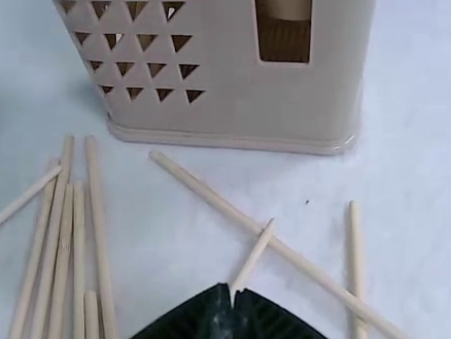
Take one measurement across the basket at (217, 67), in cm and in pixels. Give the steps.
Physical size ≈ 13.5 cm
Opposite edges: (88, 70), (363, 70)
Size in the image = 363 - 88 = 275 px
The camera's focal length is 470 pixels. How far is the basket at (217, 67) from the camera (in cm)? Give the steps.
Distance = focal length × physical size / size in the image = 470 × 13.5 / 275 = 23.1 cm
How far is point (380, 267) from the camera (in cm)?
21.9
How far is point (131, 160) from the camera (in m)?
0.269
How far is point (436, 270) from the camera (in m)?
0.215
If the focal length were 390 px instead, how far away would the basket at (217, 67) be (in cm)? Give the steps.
Distance = focal length × physical size / size in the image = 390 × 13.5 / 275 = 19.1 cm
